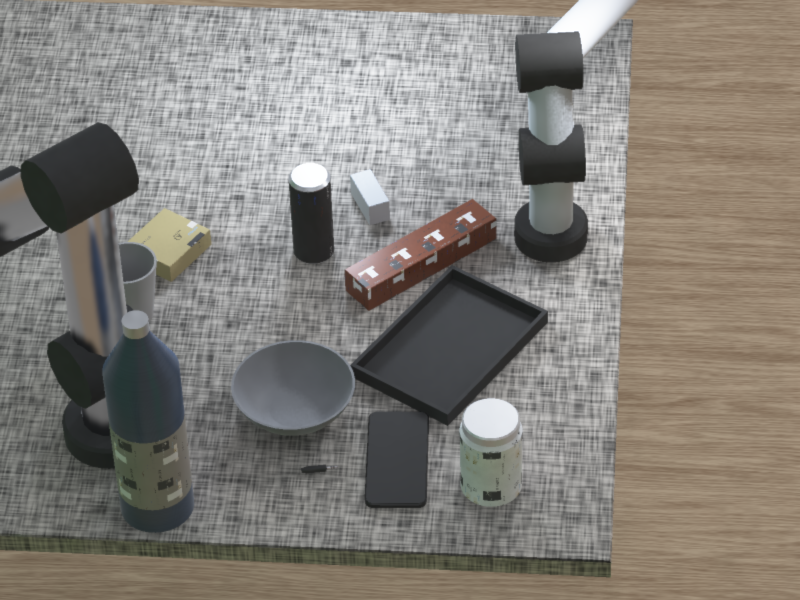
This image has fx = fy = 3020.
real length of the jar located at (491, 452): 0.13 m
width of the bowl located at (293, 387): 0.15 m
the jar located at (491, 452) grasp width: 0.07 m
